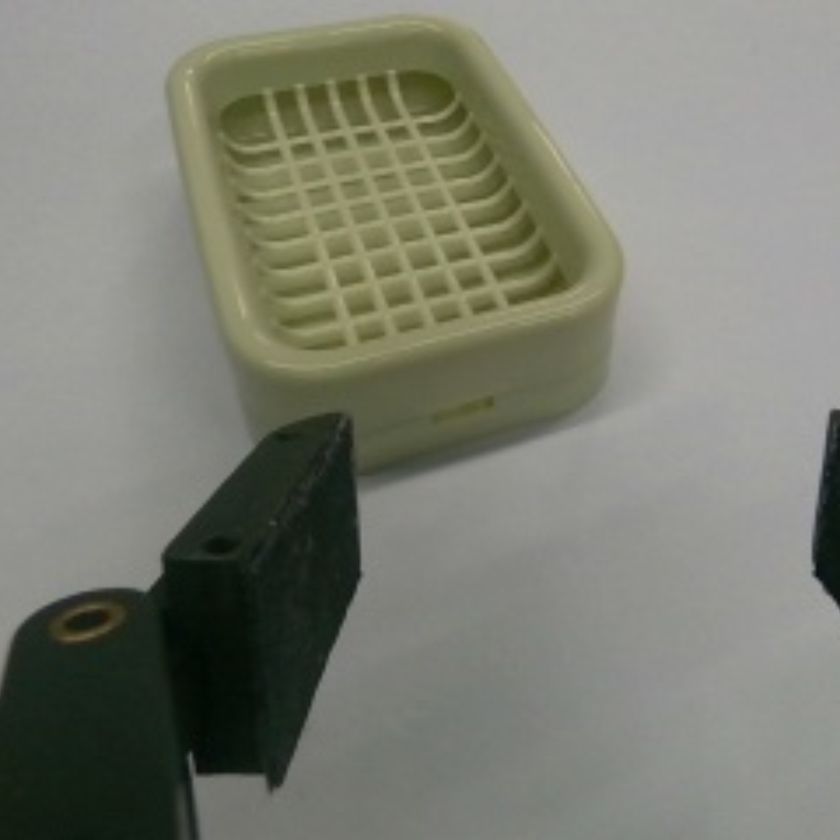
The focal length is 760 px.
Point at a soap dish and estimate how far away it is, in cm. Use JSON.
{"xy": [411, 253], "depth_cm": 18.1}
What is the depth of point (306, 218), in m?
0.184
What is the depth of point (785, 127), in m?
0.248
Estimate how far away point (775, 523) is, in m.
0.162
